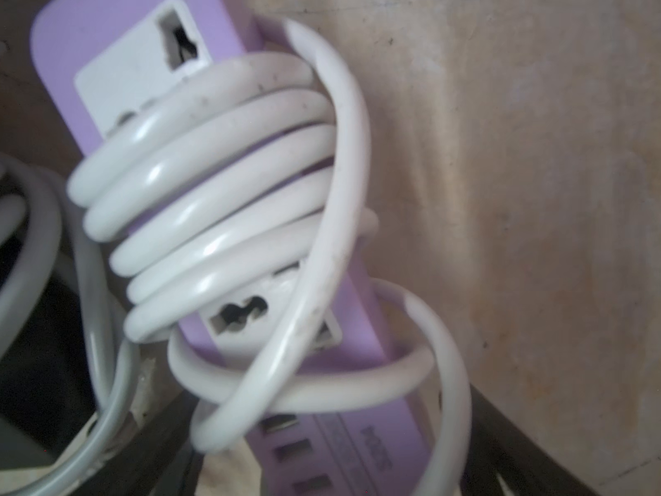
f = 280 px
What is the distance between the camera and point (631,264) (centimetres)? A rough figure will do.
About 14 cm
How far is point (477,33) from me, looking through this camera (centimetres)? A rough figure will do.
About 12 cm
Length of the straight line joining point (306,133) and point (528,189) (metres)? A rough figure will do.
About 0.12 m
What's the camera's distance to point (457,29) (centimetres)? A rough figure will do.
About 11 cm
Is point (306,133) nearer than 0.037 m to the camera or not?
No
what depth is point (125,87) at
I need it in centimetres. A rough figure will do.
About 6 cm
